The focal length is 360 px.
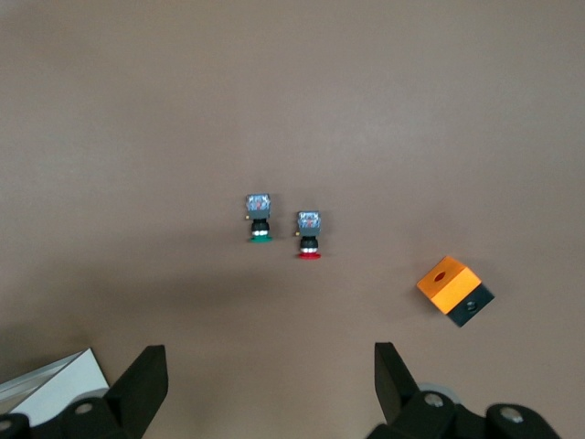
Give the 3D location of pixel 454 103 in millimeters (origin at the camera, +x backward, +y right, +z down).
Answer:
(-553, 252, -184)

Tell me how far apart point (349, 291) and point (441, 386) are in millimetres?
241

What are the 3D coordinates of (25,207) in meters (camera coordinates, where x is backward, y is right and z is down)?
(-0.611, -0.470, -0.024)

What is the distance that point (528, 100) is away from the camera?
547mm

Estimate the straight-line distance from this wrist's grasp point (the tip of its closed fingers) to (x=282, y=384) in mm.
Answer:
529

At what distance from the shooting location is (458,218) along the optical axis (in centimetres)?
57.9

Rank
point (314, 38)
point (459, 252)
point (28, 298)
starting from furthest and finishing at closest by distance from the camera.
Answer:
point (28, 298), point (459, 252), point (314, 38)

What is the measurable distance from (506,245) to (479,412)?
30.5 centimetres

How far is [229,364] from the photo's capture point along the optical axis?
63.6 cm

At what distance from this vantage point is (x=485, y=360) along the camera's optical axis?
0.612 m

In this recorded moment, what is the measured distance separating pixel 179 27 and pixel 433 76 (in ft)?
1.336

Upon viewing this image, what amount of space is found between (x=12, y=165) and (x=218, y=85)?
1.264 ft

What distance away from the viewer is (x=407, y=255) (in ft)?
1.943

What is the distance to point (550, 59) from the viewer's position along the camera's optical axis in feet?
1.760

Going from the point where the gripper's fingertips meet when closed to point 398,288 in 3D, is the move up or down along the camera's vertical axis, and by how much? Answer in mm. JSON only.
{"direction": "down", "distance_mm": 55}

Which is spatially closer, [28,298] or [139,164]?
[139,164]

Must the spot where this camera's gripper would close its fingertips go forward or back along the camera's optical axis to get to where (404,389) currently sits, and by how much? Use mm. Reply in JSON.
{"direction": "back", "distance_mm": 49}

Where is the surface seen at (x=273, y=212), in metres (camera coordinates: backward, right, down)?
(-0.593, -0.035, -0.014)

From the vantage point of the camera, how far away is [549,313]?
1.952 ft

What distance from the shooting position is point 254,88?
0.564 meters

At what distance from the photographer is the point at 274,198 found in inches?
23.20

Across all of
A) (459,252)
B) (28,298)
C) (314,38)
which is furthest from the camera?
(28,298)

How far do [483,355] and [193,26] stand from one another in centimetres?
73.1

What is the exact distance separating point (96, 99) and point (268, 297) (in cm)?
43.8

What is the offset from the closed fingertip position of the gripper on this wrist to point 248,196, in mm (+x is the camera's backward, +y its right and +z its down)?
(-423, -66, -101)

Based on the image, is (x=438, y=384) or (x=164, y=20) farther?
(x=438, y=384)
